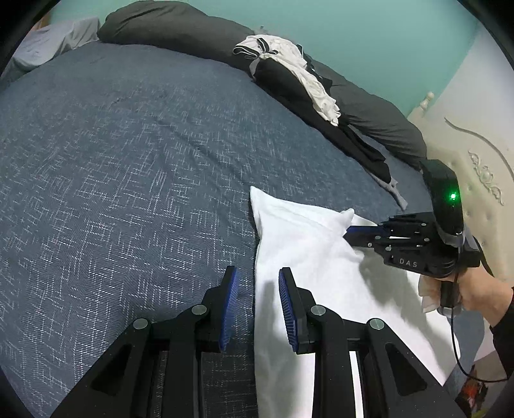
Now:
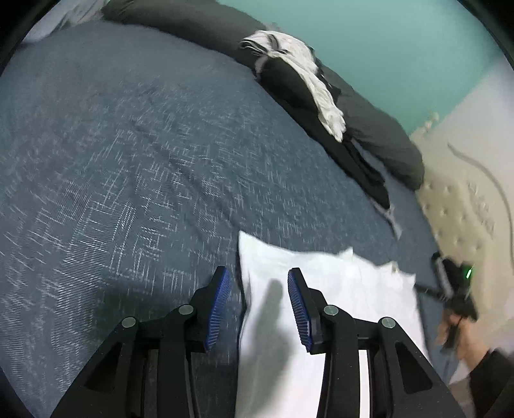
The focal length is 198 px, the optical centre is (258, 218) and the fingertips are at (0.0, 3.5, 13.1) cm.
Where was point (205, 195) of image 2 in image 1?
[220, 163]
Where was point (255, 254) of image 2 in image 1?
[263, 202]
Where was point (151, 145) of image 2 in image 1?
[172, 133]
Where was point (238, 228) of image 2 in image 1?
[248, 185]
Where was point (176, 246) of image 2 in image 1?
[200, 194]
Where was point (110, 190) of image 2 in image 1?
[145, 162]
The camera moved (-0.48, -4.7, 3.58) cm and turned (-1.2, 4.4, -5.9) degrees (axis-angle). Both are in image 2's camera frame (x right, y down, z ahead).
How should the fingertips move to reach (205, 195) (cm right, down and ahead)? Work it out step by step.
Same point in image 1: (220, 163)
Lens distortion: small
Corrected for the turn = (220, 163) rotated by (1.2, -4.4, 5.9) degrees = (210, 153)
Shift in y = 153 - 195 = -42 px
Pixels from centre = 153 - 218 = -65 px
Depth = (focal length * move down - pixels from centre * move ahead) / shift = (198 * (-4.7) - (-65) * 3.58) / (-42) = (-930.6 - (-232.7)) / (-42) = -697.9 / (-42) = 16.6 cm
Right of the camera = (x - centre x) * depth / focal length = (205 - 258) * 16.6 / 198 = -4.4 cm
Down from the camera = (y - centre y) * depth / focal length = (195 - 218) * 16.6 / 198 = -1.9 cm
Offset = (right, down, depth) - fingertips = (-4.4, -1.9, 16.6) - (0.0, 3.5, 13.1) = (-4.4, -5.4, 3.5) cm
If I closed now, would that point be between the fingertips? no
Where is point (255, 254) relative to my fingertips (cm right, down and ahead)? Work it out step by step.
Same point in image 1: (263, 202)
Lens distortion: small
Corrected for the turn = (263, 202) rotated by (1.2, -4.4, 5.9) degrees = (250, 198)
Shift in y = 198 - 254 = -56 px
Pixels from centre = 198 - 218 = -20 px
Depth = (focal length * move down - pixels from centre * move ahead) / shift = (198 * (-4.7) - (-20) * 3.58) / (-56) = (-930.6 - (-71.6)) / (-56) = -859 / (-56) = 15.3 cm
Right of the camera = (x - centre x) * depth / focal length = (255 - 258) * 15.3 / 198 = -0.2 cm
Down from the camera = (y - centre y) * depth / focal length = (254 - 218) * 15.3 / 198 = 2.8 cm
Offset = (right, down, depth) - fingertips = (-0.2, 2.8, 15.3) - (0.0, 3.5, 13.1) = (-0.2, -0.7, 2.2) cm
If I closed now, would that point be between the fingertips? no
